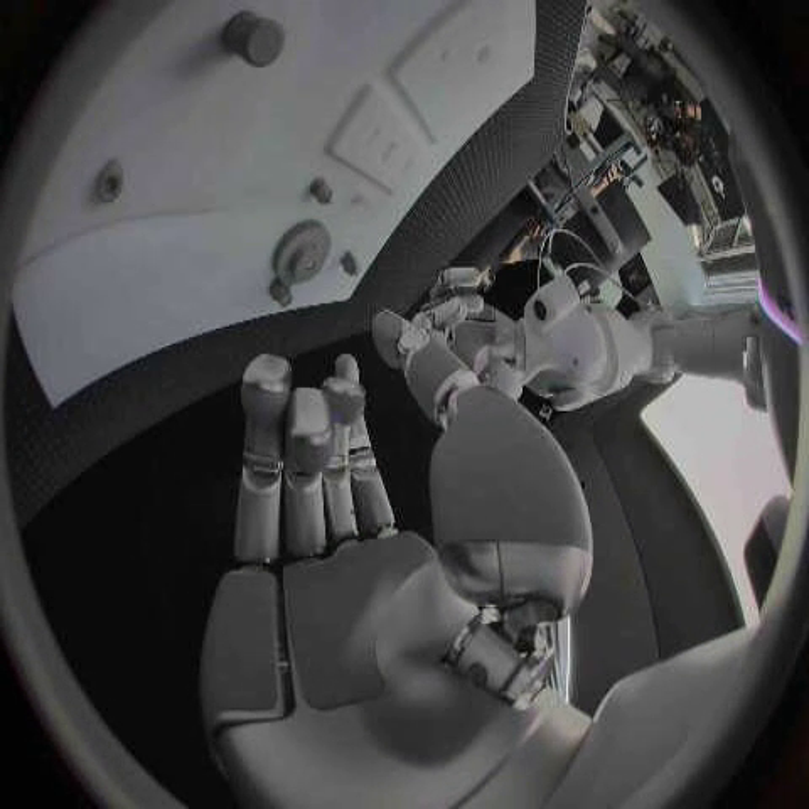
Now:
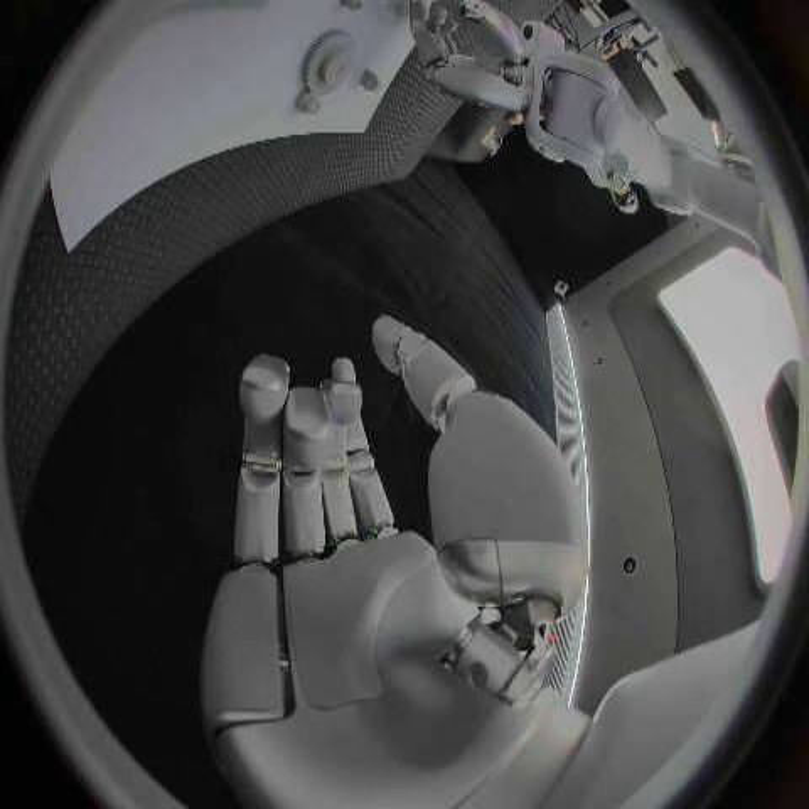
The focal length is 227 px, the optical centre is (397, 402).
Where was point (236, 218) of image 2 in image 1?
[213, 379]
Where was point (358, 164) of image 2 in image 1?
[343, 321]
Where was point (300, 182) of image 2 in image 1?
[280, 345]
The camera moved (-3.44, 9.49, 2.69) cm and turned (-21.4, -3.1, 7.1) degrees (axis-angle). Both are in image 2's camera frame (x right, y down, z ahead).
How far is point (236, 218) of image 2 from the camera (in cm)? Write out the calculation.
In image 1: (213, 379)
Lens distortion: too large to triangulate
Depth by eye: about 19.3 cm
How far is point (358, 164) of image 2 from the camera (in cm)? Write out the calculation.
In image 1: (343, 321)
Lens distortion: too large to triangulate
Depth by eye: about 33.3 cm
